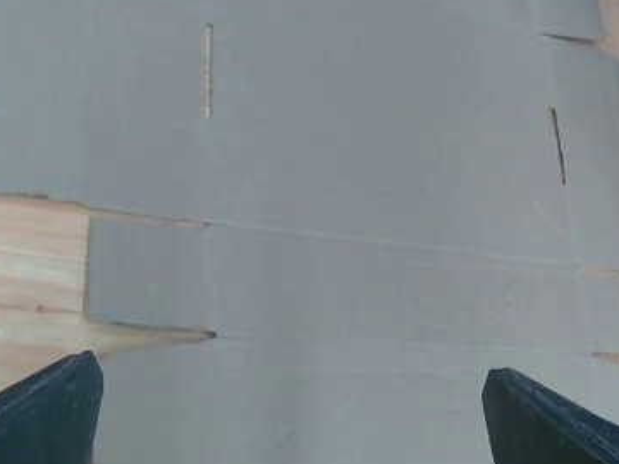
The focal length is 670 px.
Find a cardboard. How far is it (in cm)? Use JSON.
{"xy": [231, 282], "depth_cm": 34.4}
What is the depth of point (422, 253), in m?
0.40
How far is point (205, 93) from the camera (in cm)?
36.7
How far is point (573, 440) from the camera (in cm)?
10.1
